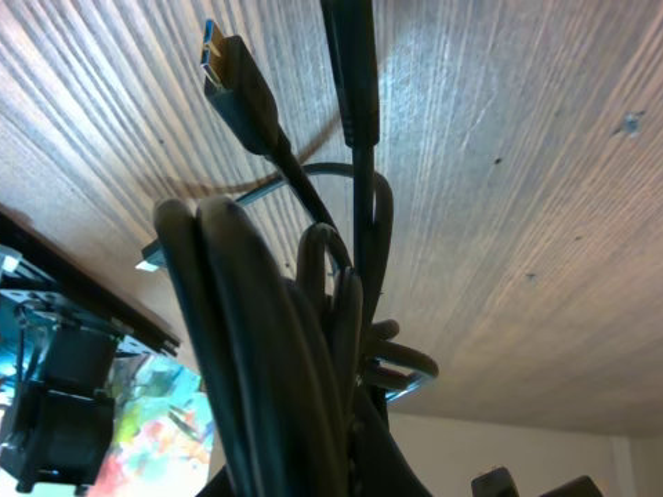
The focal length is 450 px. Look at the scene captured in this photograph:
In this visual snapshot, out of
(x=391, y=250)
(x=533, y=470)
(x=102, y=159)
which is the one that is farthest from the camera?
(x=533, y=470)

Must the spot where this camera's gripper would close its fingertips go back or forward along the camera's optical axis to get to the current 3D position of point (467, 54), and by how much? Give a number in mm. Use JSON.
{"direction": "forward", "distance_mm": 61}

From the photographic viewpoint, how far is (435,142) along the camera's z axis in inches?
7.78

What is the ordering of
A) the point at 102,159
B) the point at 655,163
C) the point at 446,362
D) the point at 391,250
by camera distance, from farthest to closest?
1. the point at 446,362
2. the point at 391,250
3. the point at 102,159
4. the point at 655,163

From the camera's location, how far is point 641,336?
372 millimetres

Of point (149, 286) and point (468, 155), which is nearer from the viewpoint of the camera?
point (468, 155)

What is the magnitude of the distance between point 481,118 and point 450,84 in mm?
22

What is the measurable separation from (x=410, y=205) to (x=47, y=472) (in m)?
0.38

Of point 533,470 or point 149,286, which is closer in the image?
point 149,286

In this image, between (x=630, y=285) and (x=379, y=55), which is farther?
(x=630, y=285)

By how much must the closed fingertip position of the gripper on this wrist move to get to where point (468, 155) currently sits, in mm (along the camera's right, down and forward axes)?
(65, -76, 107)

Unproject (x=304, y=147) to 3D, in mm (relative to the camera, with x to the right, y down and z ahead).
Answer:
(-13, -48, 210)

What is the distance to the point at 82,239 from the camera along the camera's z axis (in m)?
0.33

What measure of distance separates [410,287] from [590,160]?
0.547ft

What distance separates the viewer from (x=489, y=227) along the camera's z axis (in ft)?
0.83

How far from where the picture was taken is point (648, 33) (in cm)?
14.3

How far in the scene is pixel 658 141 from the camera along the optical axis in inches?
7.19

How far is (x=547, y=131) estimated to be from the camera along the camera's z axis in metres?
0.18

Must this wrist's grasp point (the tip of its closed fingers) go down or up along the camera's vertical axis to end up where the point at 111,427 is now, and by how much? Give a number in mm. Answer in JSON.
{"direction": "down", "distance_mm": 135}

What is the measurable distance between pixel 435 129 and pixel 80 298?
34.6cm

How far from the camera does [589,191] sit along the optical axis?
215mm

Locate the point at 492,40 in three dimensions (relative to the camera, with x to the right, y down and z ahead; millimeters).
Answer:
(54, -70, 151)

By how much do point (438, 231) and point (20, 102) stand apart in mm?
223

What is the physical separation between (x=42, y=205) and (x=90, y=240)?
4.9cm

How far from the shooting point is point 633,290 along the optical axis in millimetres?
301

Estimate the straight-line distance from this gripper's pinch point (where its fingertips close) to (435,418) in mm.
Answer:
864

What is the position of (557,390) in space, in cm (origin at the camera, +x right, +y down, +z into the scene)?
(28.5, 17.9, 56.7)
